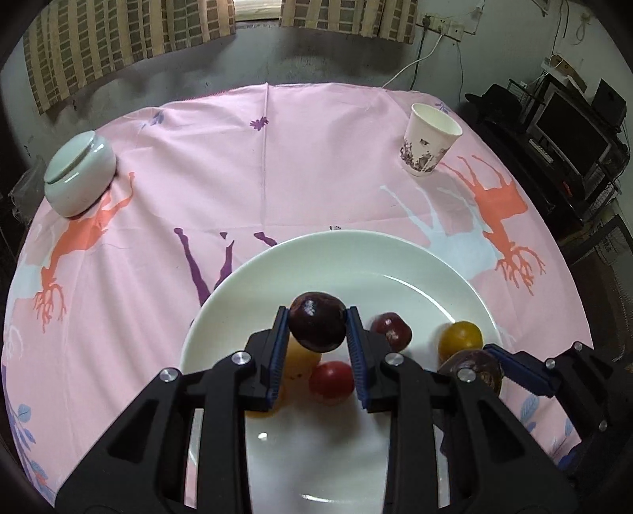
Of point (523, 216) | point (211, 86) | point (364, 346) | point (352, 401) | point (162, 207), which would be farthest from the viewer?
point (211, 86)

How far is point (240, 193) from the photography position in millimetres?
257

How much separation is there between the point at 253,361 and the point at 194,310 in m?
0.14

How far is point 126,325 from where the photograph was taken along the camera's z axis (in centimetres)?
16.3

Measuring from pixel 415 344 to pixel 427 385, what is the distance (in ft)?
0.43

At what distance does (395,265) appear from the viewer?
0.20m

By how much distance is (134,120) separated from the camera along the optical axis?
33.9 cm

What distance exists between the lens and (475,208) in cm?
26.8

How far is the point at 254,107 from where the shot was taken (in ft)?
1.14

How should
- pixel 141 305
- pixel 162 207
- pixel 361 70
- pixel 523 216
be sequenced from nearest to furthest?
pixel 141 305, pixel 162 207, pixel 523 216, pixel 361 70

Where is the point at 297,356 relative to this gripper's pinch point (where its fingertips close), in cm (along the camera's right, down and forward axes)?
(-1.1, 3.1, 1.2)

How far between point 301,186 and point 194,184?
0.13 metres

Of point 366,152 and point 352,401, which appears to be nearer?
point 352,401

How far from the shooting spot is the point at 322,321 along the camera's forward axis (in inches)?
4.24

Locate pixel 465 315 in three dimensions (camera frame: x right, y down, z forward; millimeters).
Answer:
(132, 57, 180)

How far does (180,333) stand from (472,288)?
25.2 cm

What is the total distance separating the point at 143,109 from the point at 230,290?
1.610 ft

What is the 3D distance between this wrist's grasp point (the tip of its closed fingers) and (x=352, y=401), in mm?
86

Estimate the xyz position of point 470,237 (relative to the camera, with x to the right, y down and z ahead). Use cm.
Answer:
(18.1, -1.6, 24.5)

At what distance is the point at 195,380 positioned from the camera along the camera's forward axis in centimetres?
7.2

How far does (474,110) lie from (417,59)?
1.274ft

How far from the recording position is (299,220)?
0.24m

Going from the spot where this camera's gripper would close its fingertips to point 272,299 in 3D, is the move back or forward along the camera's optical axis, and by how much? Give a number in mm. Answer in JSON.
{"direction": "forward", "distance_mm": 51}

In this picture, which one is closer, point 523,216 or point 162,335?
point 162,335

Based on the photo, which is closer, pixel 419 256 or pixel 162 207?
pixel 419 256

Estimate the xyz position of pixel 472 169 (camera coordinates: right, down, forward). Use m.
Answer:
(0.245, -0.128, 0.310)

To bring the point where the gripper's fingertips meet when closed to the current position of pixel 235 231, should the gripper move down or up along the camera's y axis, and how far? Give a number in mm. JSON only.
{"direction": "up", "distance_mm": 54}
